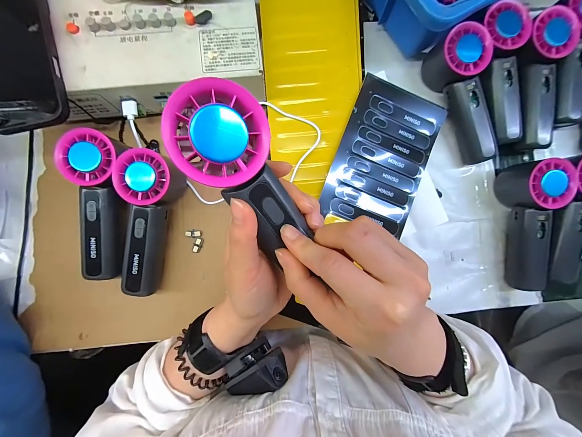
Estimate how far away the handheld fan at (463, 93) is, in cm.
31.8
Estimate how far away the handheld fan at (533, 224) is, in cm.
30.7
